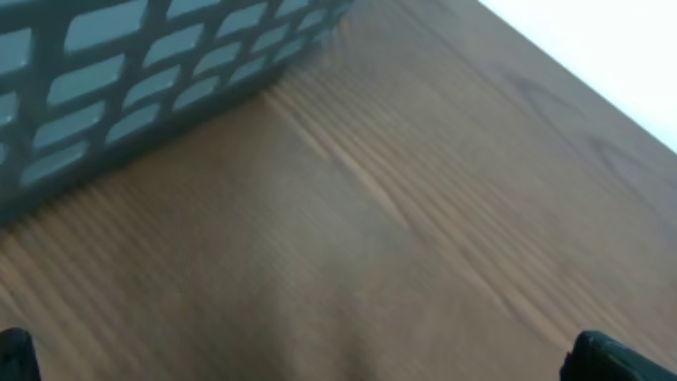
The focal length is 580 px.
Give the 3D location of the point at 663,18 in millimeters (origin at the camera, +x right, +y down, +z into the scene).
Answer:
(293, -155, 534)

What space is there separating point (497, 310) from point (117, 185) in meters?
0.215

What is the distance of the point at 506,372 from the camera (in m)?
0.310

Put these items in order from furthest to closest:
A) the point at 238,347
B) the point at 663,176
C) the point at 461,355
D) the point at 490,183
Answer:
the point at 663,176 → the point at 490,183 → the point at 461,355 → the point at 238,347

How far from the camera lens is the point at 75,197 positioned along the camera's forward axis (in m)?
0.248

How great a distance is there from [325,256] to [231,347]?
73 millimetres

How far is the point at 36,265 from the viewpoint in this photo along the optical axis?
8.80 inches

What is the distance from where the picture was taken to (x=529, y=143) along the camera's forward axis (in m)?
0.465

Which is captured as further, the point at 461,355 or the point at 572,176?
the point at 572,176

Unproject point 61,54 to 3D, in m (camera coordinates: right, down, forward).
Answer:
(-0.071, -0.035, 0.142)

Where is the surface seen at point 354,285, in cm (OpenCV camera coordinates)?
(0.7, 4.7, 29.6)

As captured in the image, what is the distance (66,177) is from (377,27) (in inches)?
11.90

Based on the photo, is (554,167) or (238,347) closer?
(238,347)

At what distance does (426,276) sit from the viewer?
323 mm

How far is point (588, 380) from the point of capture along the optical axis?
9.3cm

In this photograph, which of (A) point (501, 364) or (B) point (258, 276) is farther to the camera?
(A) point (501, 364)

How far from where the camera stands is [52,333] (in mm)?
212

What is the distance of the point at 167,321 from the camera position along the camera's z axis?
23.7cm

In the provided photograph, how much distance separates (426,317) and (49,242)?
184mm

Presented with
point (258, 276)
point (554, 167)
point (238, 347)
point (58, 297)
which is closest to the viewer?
point (58, 297)

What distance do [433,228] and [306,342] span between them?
0.397 ft

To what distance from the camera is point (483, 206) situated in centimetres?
38.6

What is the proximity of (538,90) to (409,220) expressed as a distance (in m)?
0.257
